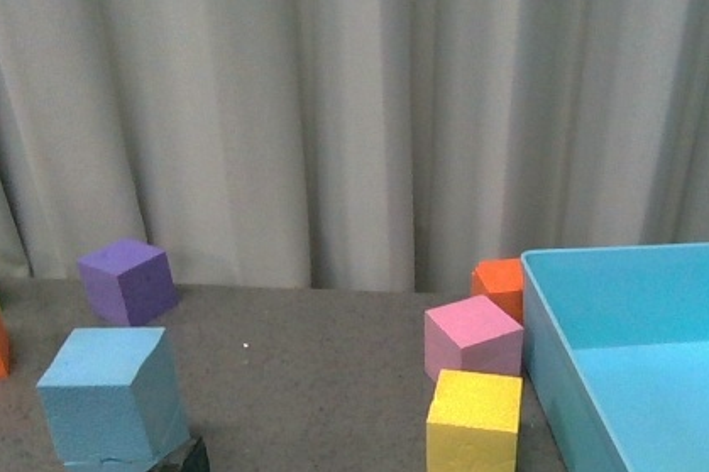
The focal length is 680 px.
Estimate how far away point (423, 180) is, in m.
0.695
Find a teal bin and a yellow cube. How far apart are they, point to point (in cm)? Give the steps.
Teal bin: at (674, 356), depth ≈ 61.2 cm
Yellow cube: at (474, 413), depth ≈ 44.2 cm
Difference across the image ≈ 19.8 cm
Depth difference = 61.2 − 44.2 = 17.0 cm
Straight-line distance = √(difference across the image² + depth difference²) = √(19.8² + 17.0²) = 26.1 cm
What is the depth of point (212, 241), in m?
0.713
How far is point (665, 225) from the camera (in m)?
0.704
